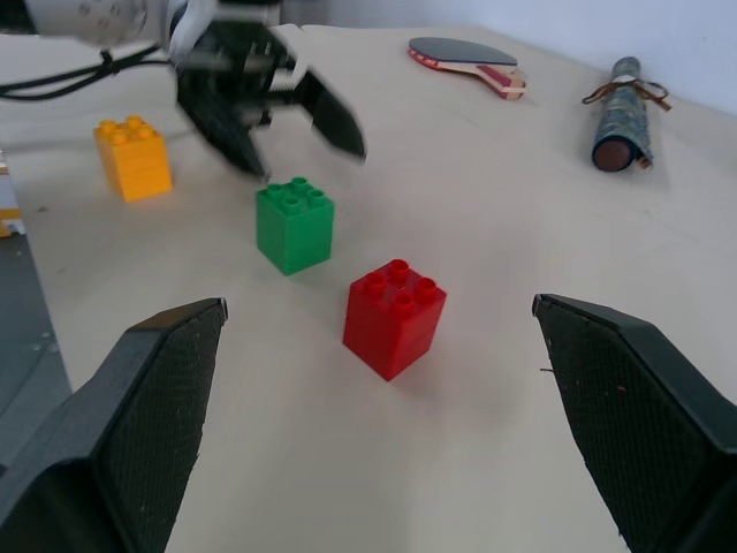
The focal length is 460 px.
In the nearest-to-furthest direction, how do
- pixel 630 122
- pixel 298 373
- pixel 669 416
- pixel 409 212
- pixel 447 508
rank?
pixel 669 416
pixel 447 508
pixel 298 373
pixel 409 212
pixel 630 122

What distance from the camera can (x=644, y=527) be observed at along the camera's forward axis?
6.7cm

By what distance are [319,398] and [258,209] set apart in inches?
4.47

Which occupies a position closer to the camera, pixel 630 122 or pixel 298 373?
pixel 298 373

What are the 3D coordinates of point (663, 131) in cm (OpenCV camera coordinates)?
(35.8, -16.7, 53.0)

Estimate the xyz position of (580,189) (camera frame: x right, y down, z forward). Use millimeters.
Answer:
(188, -72, 385)

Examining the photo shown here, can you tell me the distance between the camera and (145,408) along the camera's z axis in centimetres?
6.4

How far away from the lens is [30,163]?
0.320 meters

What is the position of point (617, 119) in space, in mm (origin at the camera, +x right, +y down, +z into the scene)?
(257, -154, 450)

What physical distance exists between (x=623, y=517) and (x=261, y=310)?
18.9 centimetres

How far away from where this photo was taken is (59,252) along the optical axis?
252 millimetres

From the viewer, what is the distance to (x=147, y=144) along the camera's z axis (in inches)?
11.08

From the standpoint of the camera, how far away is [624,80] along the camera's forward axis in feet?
1.858

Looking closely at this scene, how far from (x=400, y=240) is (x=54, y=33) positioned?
24.7 centimetres

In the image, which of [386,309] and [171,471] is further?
[386,309]

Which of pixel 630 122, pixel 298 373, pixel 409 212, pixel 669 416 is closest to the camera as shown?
pixel 669 416

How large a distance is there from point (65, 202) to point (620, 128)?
0.466 metres

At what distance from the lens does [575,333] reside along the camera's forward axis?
0.286 ft

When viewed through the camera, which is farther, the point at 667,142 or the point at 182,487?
the point at 667,142

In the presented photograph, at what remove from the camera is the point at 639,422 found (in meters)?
0.068

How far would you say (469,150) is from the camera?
424mm

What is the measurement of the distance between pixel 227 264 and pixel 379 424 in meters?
0.129

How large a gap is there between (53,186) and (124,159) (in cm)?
6.7
